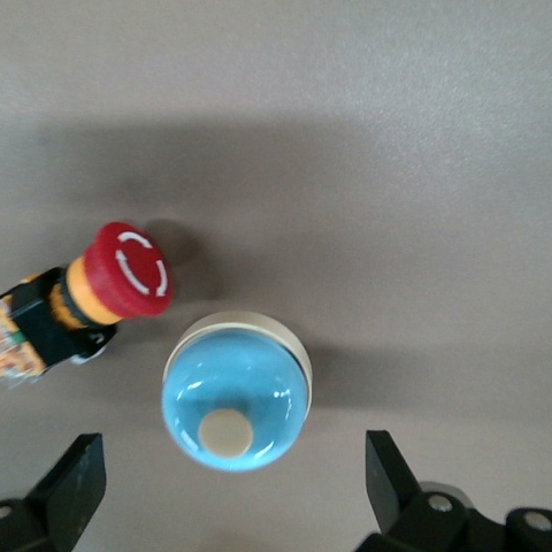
- How far apart are the fingertips and the blue dome bell in meters?
- 0.021 m.
- For the red emergency-stop button, give the up-or-down offset from the gripper's boresight in the wrist image. I need it in meters.
- Up by 0.050 m.
- What is the forward (approach-axis) distance from the jaw tips to the red emergency-stop button in meters?
- 0.007 m.
